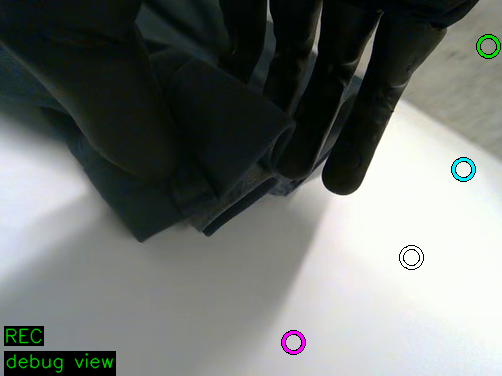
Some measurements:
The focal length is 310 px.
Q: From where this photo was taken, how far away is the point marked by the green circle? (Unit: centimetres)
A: 52.6 cm
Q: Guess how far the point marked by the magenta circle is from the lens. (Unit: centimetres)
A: 15.1 cm
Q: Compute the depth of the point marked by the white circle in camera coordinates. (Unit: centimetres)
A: 23.1 cm
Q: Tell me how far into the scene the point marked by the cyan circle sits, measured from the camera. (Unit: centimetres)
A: 42.2 cm
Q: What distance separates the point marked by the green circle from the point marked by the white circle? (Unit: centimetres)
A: 50.7 cm
